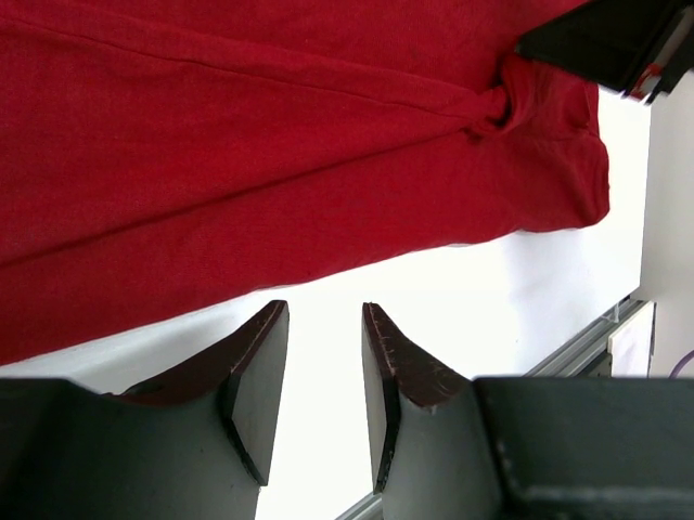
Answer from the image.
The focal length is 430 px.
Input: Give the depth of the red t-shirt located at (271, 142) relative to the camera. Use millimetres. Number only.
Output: 194
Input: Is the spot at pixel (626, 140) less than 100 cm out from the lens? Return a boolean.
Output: true
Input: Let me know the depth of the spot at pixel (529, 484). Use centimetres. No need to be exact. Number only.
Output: 4
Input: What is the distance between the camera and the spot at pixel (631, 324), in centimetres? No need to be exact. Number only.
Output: 63
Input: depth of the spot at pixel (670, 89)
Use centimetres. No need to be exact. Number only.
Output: 25
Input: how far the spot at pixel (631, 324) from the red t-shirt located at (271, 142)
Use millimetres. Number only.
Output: 652
